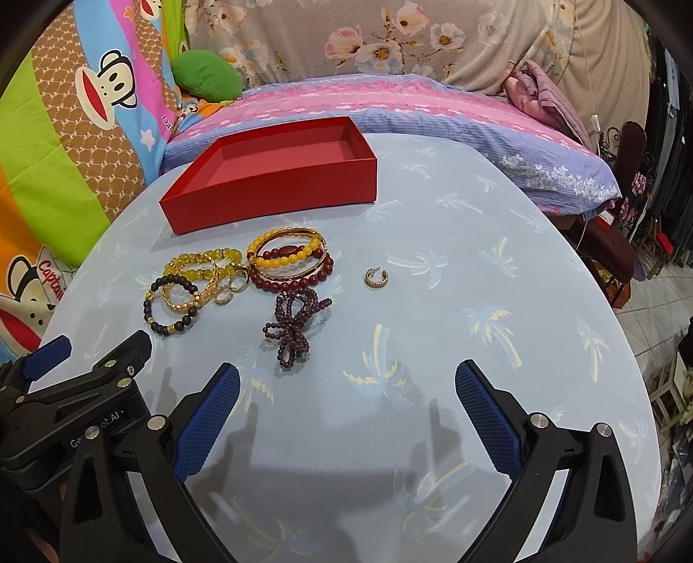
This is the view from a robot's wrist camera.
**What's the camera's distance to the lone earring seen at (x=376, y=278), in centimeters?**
20.9 centimeters from the camera.

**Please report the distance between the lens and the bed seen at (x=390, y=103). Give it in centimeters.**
Approximately 56.8 centimeters.

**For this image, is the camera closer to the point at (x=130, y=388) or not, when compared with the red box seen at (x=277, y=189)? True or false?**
true

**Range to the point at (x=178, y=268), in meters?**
It's 0.229 meters away.

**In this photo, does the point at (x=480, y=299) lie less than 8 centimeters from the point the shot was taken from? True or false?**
false

